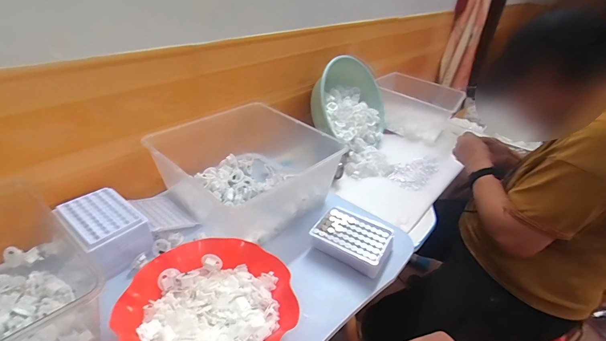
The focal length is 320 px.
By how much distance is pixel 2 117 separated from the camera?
0.48 meters

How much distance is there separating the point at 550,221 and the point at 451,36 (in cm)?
127.7

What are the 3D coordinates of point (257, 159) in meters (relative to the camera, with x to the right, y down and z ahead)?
(-0.117, -0.029, 0.821)

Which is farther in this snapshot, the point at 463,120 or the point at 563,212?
the point at 463,120

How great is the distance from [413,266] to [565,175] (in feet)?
3.26

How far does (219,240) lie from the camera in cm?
51.7

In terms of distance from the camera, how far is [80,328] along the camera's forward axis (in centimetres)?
40.4

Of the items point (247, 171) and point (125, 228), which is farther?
point (247, 171)

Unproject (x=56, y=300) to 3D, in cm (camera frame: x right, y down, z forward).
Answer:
(-31.7, 16.8, 41.6)

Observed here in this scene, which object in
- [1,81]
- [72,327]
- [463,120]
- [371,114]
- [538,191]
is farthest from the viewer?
[463,120]

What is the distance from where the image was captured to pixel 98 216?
0.53 metres

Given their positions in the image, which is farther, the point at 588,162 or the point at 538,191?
the point at 538,191

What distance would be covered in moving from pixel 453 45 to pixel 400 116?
2.451 feet

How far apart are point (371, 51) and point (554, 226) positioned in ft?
3.84

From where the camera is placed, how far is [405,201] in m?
0.85

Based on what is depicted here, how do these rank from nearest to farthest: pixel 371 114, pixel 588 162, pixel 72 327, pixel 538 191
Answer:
pixel 72 327, pixel 588 162, pixel 538 191, pixel 371 114

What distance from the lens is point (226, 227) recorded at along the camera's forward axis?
0.60 metres

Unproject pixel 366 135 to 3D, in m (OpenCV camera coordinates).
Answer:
(0.198, -0.110, 1.010)

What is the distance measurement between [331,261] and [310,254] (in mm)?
39

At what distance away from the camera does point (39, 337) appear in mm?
368

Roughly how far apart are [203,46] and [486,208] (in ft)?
2.31

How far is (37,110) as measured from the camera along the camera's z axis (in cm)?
50.7

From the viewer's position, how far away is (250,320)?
0.42 m
